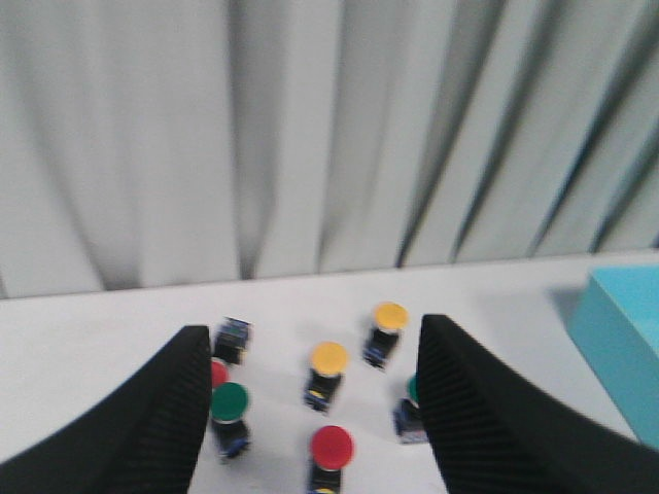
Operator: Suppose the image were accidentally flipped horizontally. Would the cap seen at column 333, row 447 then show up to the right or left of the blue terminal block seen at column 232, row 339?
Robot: left
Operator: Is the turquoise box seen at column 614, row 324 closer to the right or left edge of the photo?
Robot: right
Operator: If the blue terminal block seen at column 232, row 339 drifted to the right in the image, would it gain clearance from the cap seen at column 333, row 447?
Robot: no
